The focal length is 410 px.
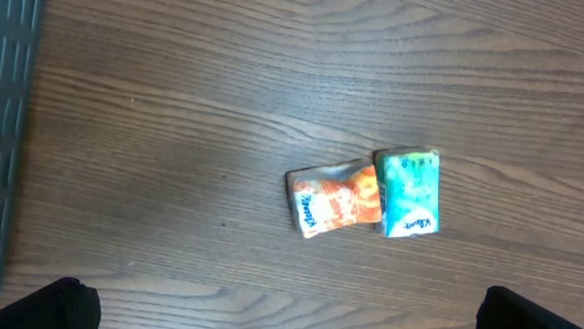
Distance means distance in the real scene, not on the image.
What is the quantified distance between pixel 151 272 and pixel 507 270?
347 mm

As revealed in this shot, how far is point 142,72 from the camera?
33.3 centimetres

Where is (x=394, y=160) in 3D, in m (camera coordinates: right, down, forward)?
(0.087, -0.003, 0.351)

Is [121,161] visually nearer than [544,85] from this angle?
Yes

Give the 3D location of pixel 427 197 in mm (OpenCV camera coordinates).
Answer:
(116, 28, 355)

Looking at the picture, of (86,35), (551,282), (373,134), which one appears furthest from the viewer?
(551,282)

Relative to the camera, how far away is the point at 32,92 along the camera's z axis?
0.320 metres

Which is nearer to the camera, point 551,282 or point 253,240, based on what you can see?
point 253,240

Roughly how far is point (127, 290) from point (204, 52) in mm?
217

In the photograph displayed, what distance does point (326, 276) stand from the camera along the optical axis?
1.262 feet

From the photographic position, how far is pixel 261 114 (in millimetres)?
354

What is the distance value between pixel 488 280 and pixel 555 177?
0.403 ft

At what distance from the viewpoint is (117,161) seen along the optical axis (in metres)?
0.340

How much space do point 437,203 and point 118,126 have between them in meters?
0.280

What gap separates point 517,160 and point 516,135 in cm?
2.5

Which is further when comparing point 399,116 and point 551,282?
point 551,282

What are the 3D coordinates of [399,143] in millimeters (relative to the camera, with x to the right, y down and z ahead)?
(99, -20, 378)

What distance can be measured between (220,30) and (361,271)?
0.252 meters

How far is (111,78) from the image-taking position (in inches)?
12.98

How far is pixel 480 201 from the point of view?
40.0cm

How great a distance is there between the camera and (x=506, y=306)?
8.6 cm

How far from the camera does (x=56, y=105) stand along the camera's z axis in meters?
0.326

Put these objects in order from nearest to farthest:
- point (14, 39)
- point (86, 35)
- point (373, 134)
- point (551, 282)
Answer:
point (14, 39) < point (86, 35) < point (373, 134) < point (551, 282)
